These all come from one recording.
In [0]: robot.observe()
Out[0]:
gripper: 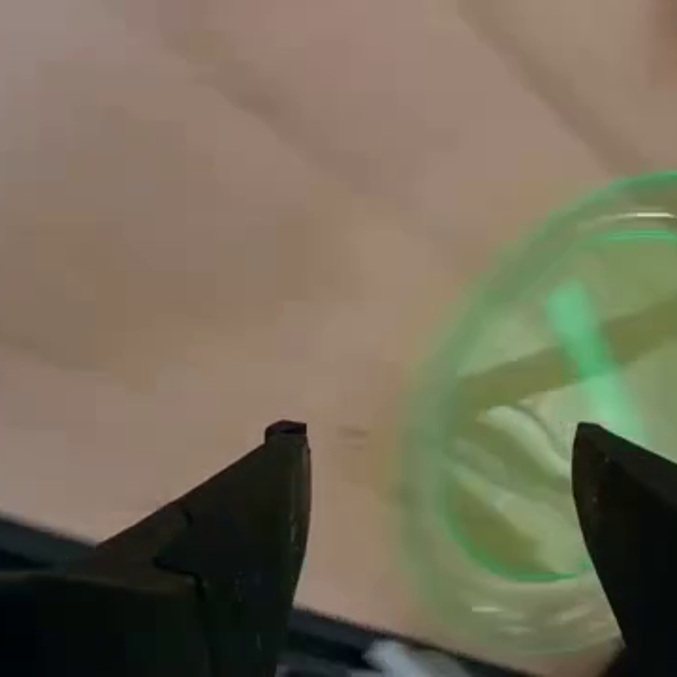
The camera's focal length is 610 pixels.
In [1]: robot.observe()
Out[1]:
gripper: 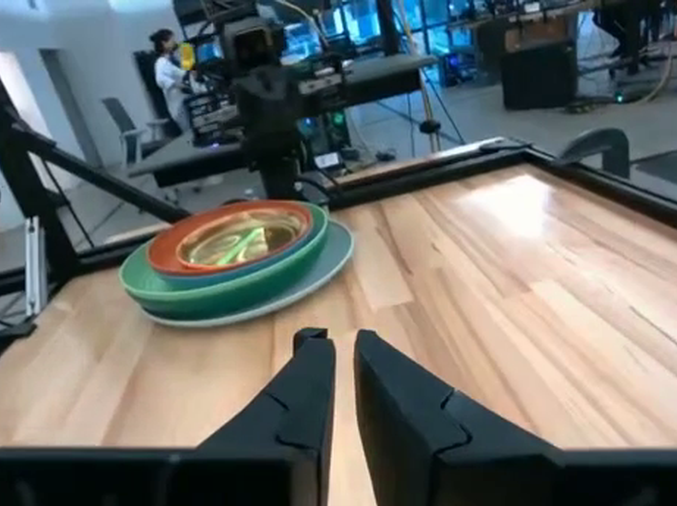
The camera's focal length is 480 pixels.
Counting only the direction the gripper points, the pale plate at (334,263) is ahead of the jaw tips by 0.381 meters.
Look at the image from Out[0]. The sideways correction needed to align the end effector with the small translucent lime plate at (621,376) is 0.058 meters right.
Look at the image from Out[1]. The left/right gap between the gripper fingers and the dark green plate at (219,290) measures 0.093 meters left.
